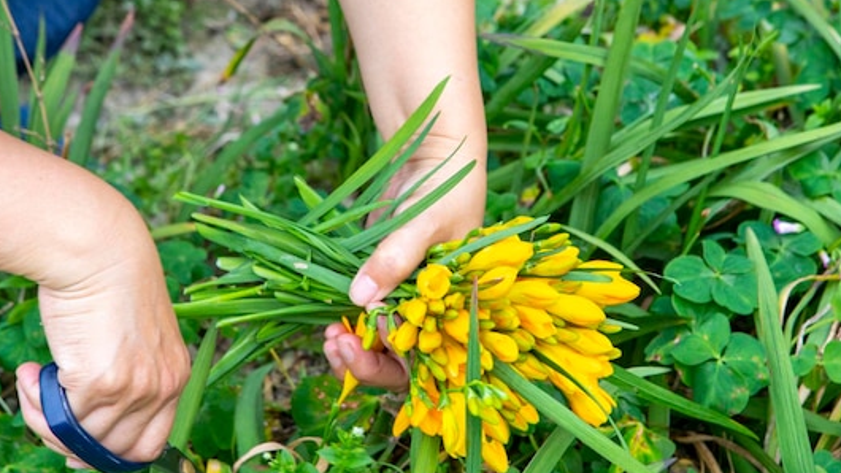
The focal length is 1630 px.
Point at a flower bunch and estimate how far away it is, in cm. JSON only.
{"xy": [510, 332], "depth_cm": 96.4}
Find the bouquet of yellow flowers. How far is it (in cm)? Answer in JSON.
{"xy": [429, 311], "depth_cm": 95.6}
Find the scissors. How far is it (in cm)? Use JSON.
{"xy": [162, 464], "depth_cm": 100.6}
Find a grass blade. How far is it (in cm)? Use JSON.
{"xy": [610, 94], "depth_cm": 119.3}
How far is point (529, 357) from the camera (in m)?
0.974
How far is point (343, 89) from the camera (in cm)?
139.1
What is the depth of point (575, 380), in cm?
96.6
